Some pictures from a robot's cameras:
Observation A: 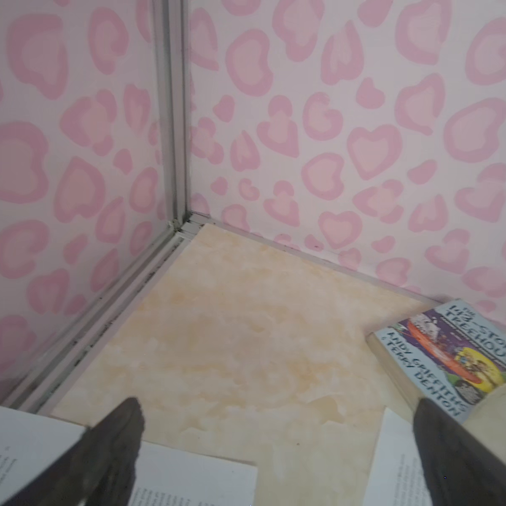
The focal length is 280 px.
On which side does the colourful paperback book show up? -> right
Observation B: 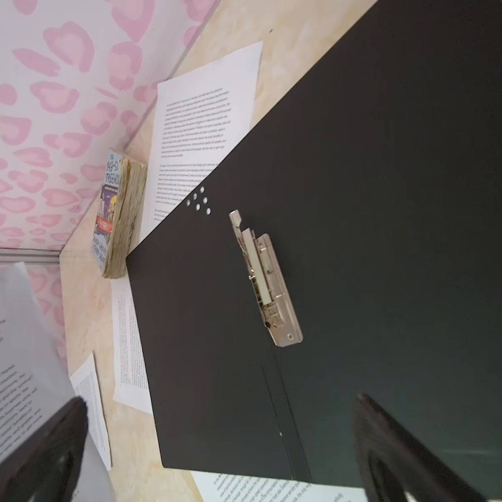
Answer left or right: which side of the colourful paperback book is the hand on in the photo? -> right
